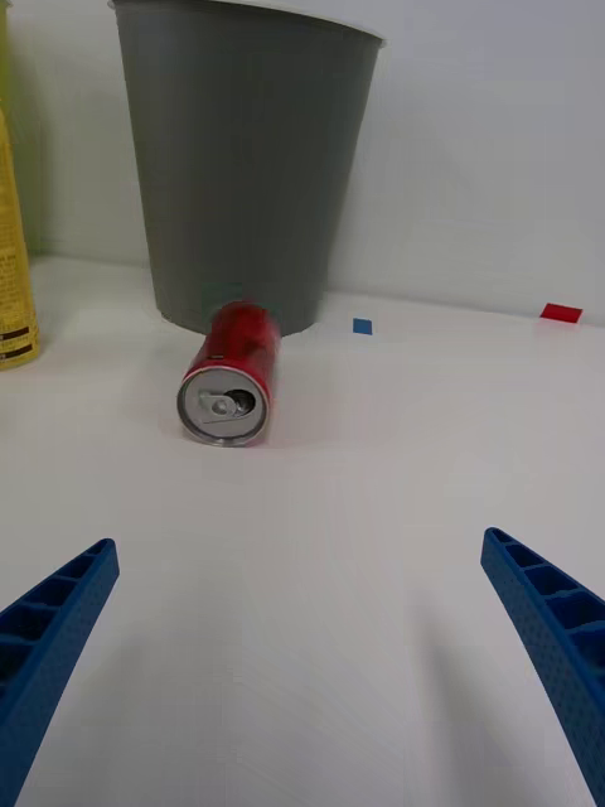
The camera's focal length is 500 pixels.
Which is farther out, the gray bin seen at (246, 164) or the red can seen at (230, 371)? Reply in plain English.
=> Between the gray bin seen at (246, 164) and the red can seen at (230, 371), the greater distance from the camera belongs to the gray bin.
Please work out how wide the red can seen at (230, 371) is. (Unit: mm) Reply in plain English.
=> A gripper closing on the red can seen at (230, 371) needs an opening of about 49 mm.
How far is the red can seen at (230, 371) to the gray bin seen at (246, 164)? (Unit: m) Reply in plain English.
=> Measured in 3D, the distance from the red can seen at (230, 371) to the gray bin seen at (246, 164) is 0.173 m.
